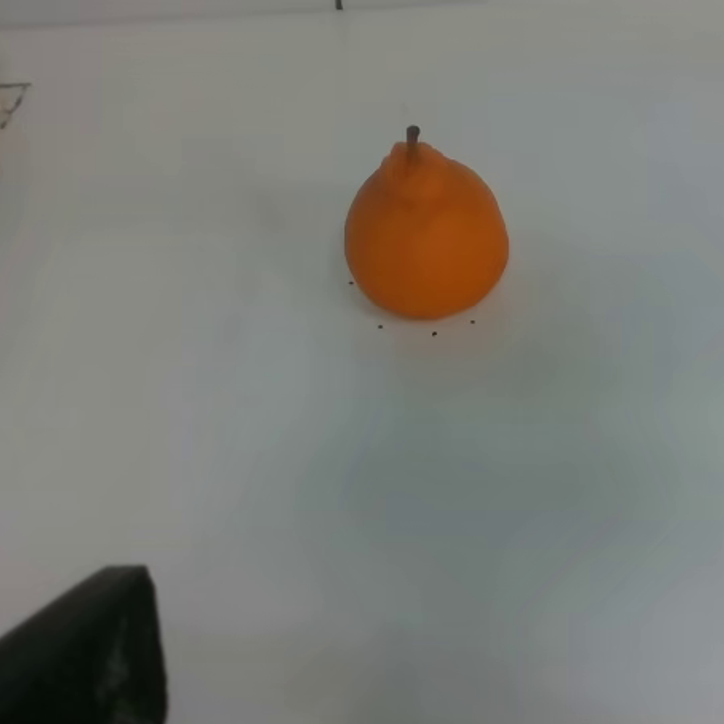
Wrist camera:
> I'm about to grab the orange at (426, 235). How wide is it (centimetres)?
8.2 cm
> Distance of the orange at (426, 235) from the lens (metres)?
0.461 m
